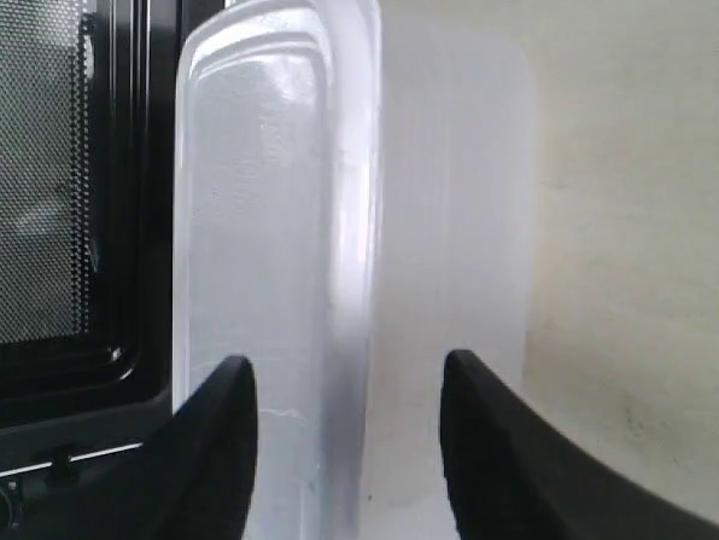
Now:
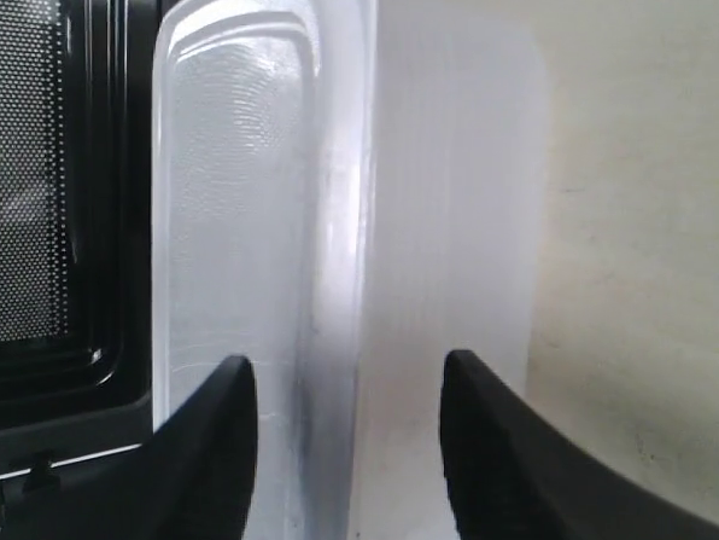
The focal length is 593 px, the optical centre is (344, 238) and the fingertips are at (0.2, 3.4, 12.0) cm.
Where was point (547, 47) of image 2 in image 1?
[535, 59]
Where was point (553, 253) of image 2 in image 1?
[543, 243]
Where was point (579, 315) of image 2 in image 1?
[571, 299]
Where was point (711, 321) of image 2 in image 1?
[689, 301]
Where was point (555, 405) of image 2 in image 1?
[552, 381]
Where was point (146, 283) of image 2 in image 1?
[167, 284]
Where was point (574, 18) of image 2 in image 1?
[559, 33]
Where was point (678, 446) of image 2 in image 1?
[664, 416]
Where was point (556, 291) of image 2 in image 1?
[549, 278]
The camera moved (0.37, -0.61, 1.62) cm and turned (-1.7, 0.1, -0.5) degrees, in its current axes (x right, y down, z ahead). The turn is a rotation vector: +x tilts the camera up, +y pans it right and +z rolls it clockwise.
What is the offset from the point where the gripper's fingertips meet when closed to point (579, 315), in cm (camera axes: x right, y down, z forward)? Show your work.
Match in image 1: (571, 299)
Lens distortion: small
Corrected for the turn = (571, 299) rotated by (1.7, -0.1, 0.5) degrees = (569, 283)
Disparity in y = 283 - 315 = -32 px
Pixels from centre = 283 - 238 = 45 px
Depth = (focal length * move down - pixels from centre * move ahead) / disparity = (593 * (-0.61) - 45 * 1.62) / (-32) = (-361.73 - 72.9) / (-32) = -434.63 / (-32) = 13.6 cm
Right of the camera = (x - centre x) * depth / focal length = (579 - 344) * 13.6 / 593 = 5.4 cm
Down from the camera = (y - centre y) * depth / focal length = (315 - 238) * 13.6 / 593 = 1.8 cm
From the fingertips = (right, down, depth) - fingertips = (5.4, 1.8, 13.6) - (0.2, 3.4, 12.0) = (5.2, -1.6, 1.6) cm
Would the fingertips close on that exact spot? no
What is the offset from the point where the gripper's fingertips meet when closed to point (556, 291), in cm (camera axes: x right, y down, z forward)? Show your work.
Match in image 1: (549, 278)
Lens distortion: small
Corrected for the turn = (549, 278) rotated by (1.7, -0.1, 0.5) degrees = (547, 262)
Disparity in y = 262 - 291 = -29 px
Pixels from centre = 262 - 238 = 24 px
Depth = (focal length * move down - pixels from centre * move ahead) / disparity = (593 * (-0.61) - 24 * 1.62) / (-29) = (-361.73 - 38.88) / (-29) = -400.61 / (-29) = 13.8 cm
Right of the camera = (x - centre x) * depth / focal length = (556 - 344) * 13.8 / 593 = 4.9 cm
Down from the camera = (y - centre y) * depth / focal length = (291 - 238) * 13.8 / 593 = 1.2 cm
From the fingertips = (right, down, depth) - fingertips = (4.9, 1.2, 13.8) - (0.2, 3.4, 12.0) = (4.7, -2.2, 1.8) cm
Would the fingertips close on that exact spot? no
